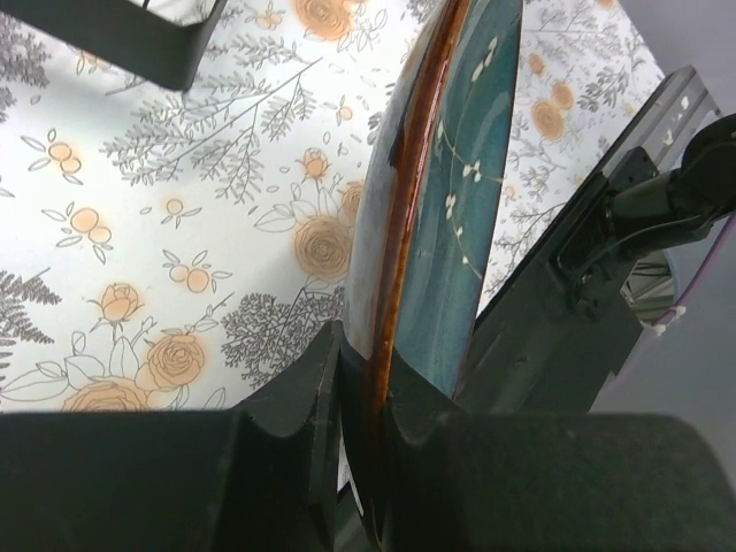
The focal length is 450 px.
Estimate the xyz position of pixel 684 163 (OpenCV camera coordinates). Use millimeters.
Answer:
(243, -87, 332)

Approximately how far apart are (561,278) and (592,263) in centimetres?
3.9

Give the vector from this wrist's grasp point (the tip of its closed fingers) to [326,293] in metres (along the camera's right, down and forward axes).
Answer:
(-0.018, -0.010, 0.123)

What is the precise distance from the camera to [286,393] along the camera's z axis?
3.45 inches

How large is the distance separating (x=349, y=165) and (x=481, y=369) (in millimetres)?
167

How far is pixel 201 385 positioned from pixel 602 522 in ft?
0.75

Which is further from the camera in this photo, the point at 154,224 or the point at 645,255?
the point at 645,255

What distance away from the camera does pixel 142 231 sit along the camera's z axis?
0.23m

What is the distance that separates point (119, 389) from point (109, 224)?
82 millimetres

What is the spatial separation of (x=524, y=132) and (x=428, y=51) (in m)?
0.32

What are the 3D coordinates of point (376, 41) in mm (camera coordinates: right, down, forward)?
(13, -175, 330)

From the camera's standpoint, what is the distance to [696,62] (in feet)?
1.77

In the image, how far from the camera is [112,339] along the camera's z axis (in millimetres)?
217

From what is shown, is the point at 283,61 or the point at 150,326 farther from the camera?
the point at 283,61

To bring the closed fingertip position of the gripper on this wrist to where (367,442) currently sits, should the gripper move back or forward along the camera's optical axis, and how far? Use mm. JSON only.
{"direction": "back", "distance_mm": 53}

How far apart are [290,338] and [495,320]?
0.16m

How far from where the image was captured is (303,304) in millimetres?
265

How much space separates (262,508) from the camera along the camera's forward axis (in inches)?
1.98

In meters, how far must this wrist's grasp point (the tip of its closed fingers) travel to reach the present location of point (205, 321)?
0.12

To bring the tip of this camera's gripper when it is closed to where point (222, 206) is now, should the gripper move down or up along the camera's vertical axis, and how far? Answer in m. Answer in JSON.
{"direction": "up", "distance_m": 0.060}

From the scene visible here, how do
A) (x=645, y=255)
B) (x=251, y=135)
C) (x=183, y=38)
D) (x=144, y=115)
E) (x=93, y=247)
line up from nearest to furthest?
(x=183, y=38), (x=93, y=247), (x=144, y=115), (x=251, y=135), (x=645, y=255)

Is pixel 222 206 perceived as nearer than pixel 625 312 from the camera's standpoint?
Yes

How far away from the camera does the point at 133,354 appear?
0.721ft

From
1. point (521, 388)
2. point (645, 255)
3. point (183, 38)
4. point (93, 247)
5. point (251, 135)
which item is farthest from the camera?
point (645, 255)

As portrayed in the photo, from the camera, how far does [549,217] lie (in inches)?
14.90

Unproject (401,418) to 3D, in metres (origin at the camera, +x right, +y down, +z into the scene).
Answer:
(0.007, 0.022, 0.072)

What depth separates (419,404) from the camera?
8.2 cm
